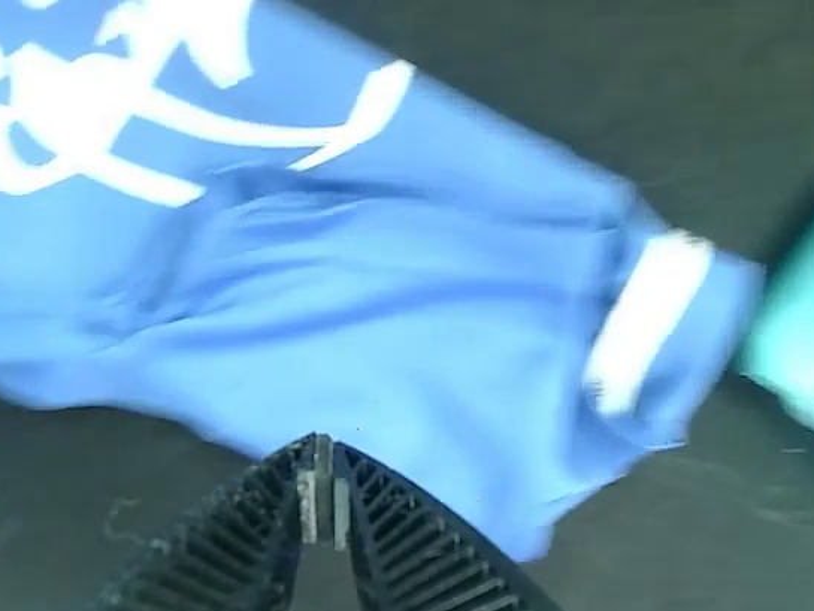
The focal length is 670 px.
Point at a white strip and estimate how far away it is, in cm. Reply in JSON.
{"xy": [641, 320], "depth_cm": 19.9}
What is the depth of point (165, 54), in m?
0.178
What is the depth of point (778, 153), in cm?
18.9
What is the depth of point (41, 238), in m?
0.196
